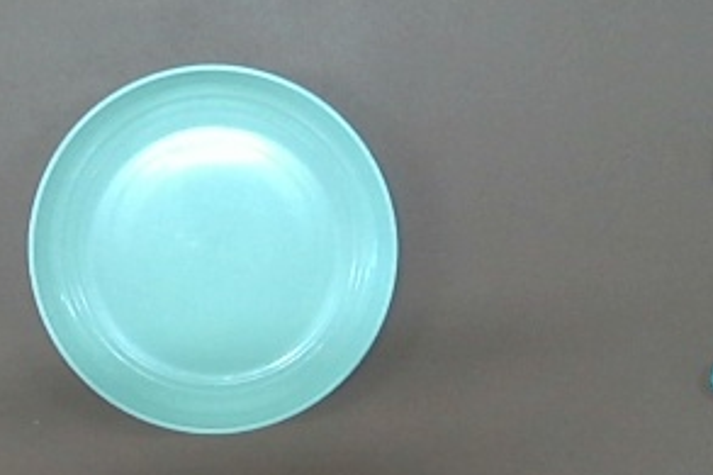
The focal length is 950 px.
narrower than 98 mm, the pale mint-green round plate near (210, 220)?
No
